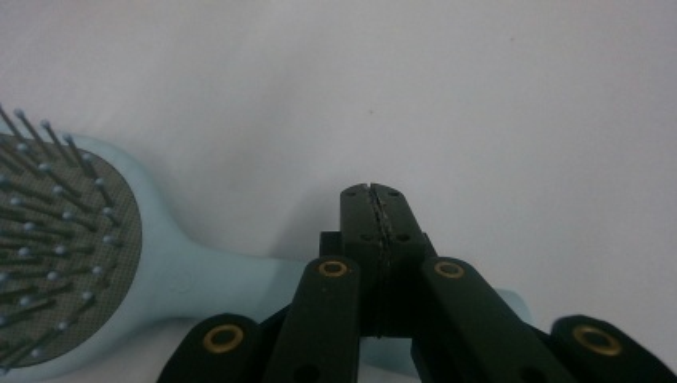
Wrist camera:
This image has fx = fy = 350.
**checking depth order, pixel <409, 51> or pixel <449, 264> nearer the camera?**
pixel <449, 264>

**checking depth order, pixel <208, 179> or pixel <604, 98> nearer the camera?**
pixel <208, 179>

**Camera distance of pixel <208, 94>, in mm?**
134

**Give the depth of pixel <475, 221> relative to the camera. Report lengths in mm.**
129

